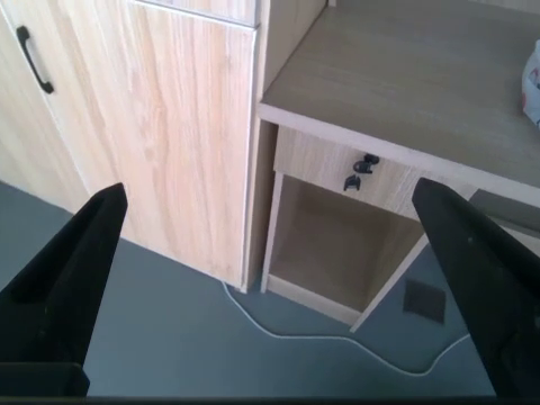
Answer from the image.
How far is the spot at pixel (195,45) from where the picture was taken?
I'd say 0.495 metres.
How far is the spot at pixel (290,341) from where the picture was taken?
I'd say 1.016 metres.
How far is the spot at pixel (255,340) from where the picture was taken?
I'd say 1.007 metres.
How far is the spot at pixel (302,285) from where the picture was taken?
I'd say 0.977 metres.
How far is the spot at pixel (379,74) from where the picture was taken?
I'd say 0.602 metres.
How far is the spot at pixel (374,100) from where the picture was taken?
I'd say 0.562 metres.
